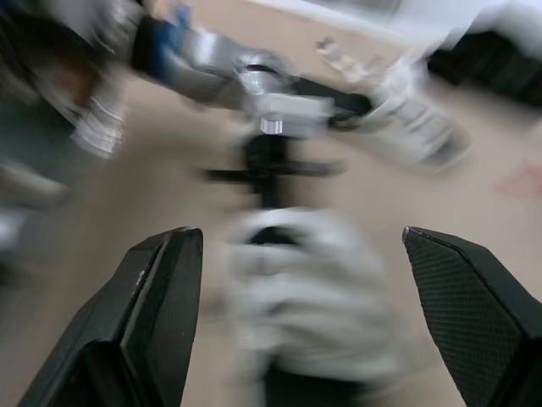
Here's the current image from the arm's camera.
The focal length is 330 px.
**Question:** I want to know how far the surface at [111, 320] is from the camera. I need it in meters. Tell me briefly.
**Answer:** The distance between the lens and the surface at [111, 320] is 0.059 meters.

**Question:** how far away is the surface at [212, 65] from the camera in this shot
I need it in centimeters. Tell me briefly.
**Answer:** The z-distance from the camera to the surface at [212, 65] is 31.0 centimeters.

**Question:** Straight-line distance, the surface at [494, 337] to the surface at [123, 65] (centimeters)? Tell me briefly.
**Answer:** The surface at [494, 337] and the surface at [123, 65] are 36.1 centimeters apart.

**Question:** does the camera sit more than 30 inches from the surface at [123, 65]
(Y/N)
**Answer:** N

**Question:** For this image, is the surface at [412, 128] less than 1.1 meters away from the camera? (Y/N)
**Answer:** Y

